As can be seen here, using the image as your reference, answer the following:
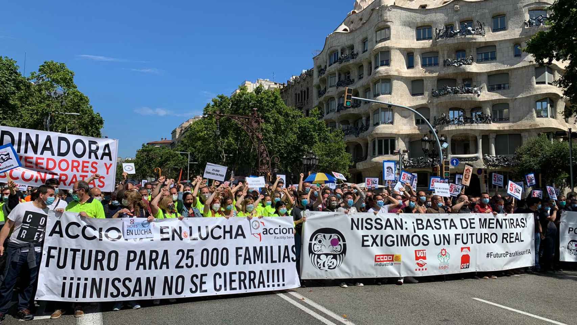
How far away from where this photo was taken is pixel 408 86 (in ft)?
135

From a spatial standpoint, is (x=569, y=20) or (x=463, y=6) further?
(x=463, y=6)

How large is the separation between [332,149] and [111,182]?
3325 cm

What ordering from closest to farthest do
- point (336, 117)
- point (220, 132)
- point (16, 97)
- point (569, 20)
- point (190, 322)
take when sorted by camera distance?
point (190, 322) < point (569, 20) < point (220, 132) < point (16, 97) < point (336, 117)

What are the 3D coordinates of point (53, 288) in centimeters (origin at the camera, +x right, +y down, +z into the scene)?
(-325, 175, 602)

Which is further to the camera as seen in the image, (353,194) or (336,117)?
(336,117)

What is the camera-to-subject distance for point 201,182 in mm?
10258

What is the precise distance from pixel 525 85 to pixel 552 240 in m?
31.1

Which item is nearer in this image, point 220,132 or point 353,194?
point 353,194

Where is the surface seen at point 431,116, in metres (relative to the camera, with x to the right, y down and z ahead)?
(13.03, -4.19, 39.84)

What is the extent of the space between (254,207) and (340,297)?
2499 millimetres

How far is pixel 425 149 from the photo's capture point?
2077cm

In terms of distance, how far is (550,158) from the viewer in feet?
101

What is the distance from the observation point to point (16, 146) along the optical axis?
7645 mm

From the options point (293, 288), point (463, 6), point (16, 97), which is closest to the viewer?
point (293, 288)

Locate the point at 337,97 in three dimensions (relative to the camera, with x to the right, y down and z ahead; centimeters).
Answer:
(542, -727, 4869)

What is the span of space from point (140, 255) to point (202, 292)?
111 centimetres

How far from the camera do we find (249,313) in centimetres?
604

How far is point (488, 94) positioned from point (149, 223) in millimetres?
37985

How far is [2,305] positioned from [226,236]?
315 cm

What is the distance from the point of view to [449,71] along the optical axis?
39125 mm

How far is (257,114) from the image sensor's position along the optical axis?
1521 inches

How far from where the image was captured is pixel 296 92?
63469mm
